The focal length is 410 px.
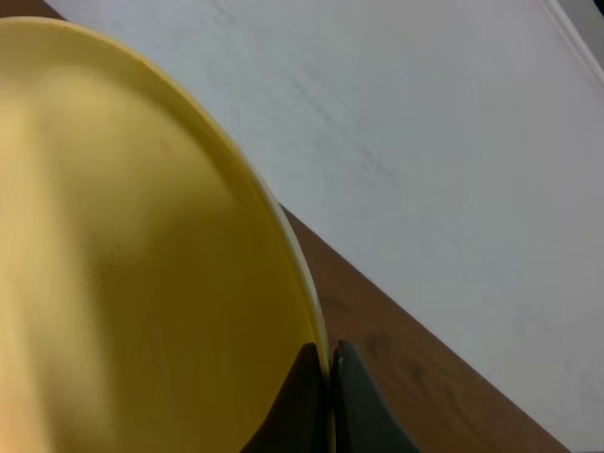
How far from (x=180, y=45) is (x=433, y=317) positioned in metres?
0.490

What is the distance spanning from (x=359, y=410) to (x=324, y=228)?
477mm

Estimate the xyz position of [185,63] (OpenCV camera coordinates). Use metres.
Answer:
(-0.122, -0.171, 0.430)

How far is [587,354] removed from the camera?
57.3 centimetres

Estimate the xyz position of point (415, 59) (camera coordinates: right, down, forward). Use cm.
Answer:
(10.5, -15.4, 37.1)

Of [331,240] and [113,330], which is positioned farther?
[331,240]

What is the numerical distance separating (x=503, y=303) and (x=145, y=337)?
536mm

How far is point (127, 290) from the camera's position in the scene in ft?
0.427

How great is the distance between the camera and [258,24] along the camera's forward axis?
0.384 m

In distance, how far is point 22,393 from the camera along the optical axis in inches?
5.83

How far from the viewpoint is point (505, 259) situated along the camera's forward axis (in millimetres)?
500

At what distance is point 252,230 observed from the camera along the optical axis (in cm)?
11.1

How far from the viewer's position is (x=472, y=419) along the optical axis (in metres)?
0.608

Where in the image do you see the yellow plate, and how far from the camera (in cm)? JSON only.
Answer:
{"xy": [108, 253], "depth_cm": 13.2}

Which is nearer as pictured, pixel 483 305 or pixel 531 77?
pixel 531 77

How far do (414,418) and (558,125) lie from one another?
0.391 meters

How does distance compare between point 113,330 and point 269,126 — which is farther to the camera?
point 269,126

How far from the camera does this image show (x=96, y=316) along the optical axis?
13.7 centimetres
